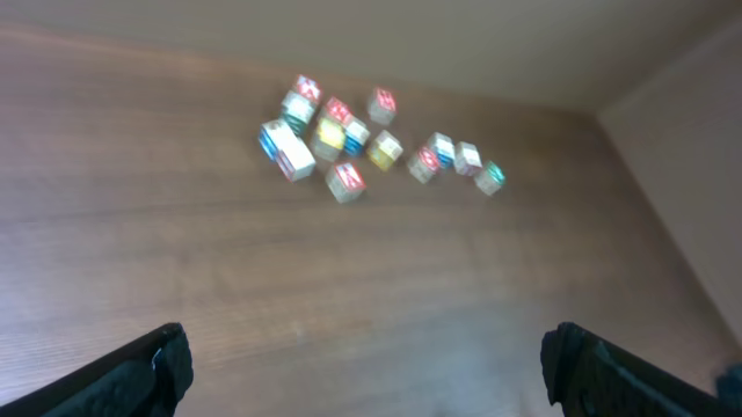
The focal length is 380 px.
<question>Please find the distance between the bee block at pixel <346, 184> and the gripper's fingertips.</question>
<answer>approx. 364 mm</answer>
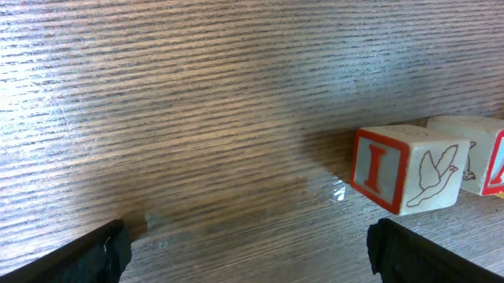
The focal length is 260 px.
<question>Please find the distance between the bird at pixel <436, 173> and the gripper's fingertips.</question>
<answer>approx. 74 mm</answer>
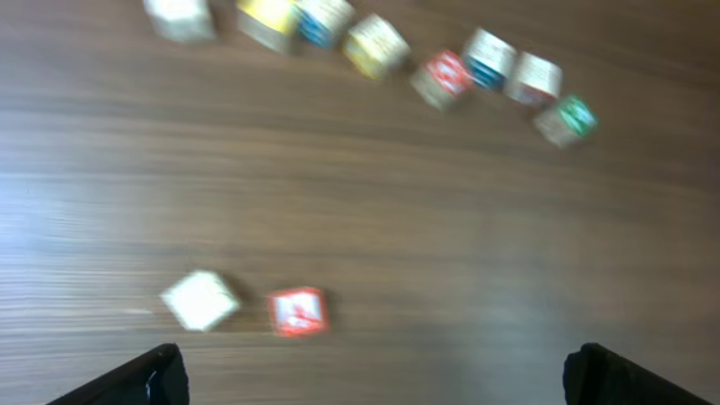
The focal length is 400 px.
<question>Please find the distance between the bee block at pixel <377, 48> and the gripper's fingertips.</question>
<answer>approx. 275 mm</answer>
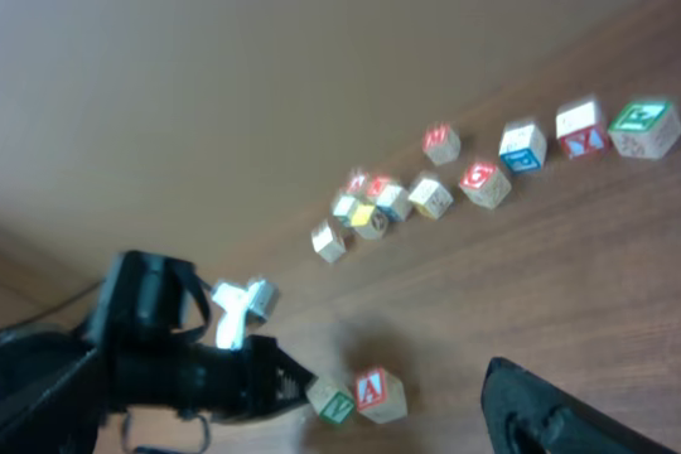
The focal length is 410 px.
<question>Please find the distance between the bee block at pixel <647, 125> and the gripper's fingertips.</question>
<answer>approx. 346 mm</answer>
